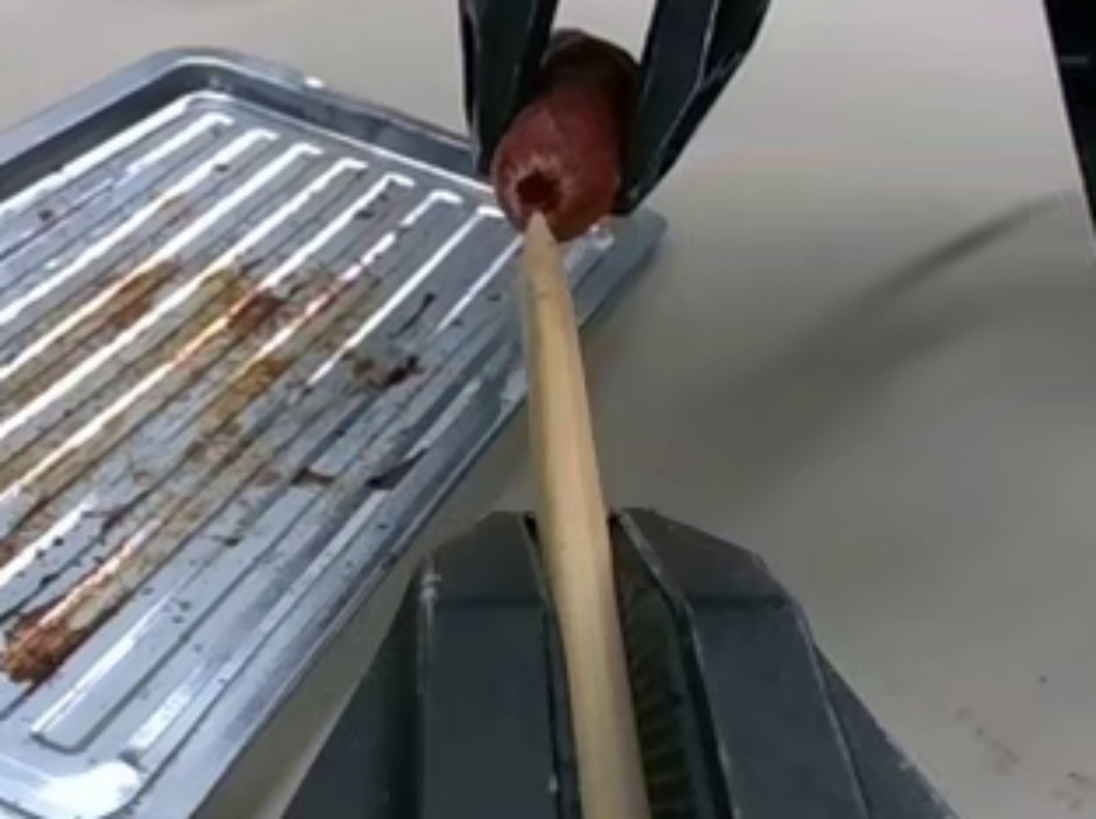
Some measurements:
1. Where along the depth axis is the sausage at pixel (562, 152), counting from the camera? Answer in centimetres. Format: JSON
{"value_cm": 18.6}
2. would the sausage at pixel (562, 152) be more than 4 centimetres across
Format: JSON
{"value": false}
